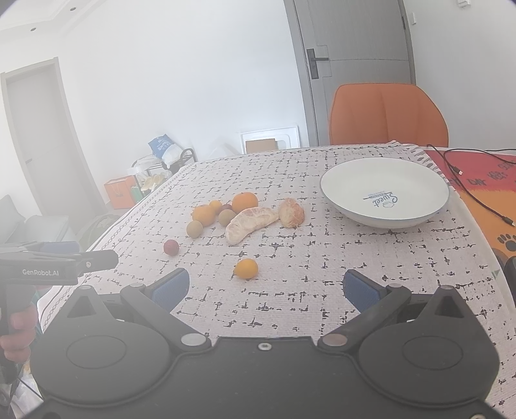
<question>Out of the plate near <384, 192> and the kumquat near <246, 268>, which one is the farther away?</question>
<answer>plate</answer>
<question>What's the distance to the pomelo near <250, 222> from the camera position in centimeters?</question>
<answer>35.5</answer>
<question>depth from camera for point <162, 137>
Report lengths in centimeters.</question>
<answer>198.0</answer>
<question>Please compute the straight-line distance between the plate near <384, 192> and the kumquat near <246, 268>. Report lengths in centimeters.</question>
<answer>26.1</answer>
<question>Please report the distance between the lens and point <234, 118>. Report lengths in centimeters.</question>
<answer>184.1</answer>
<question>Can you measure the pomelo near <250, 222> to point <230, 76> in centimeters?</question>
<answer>170.7</answer>
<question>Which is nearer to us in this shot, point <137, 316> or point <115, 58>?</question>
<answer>point <137, 316></answer>
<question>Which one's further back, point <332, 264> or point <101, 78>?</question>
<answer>point <101, 78></answer>
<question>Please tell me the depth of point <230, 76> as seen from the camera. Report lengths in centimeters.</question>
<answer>165.5</answer>
